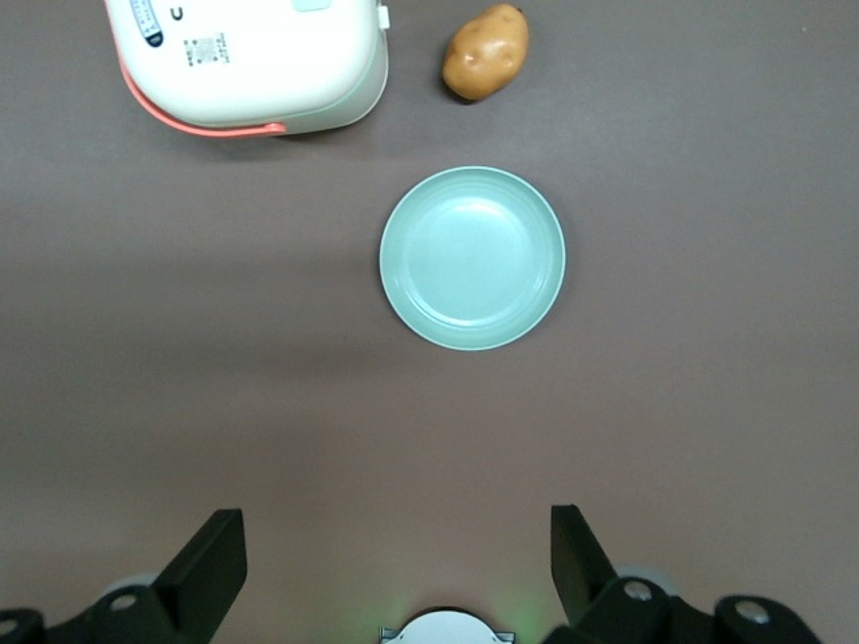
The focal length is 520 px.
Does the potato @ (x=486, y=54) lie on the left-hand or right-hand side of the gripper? Right.
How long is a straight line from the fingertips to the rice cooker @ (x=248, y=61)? Around 34.4 cm.
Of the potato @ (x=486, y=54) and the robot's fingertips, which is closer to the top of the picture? The potato @ (x=486, y=54).
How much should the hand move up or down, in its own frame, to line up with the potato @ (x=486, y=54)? 26.0 cm up.
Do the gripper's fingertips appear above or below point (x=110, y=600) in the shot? Above.
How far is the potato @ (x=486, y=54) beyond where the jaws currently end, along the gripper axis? Around 36.1 cm.
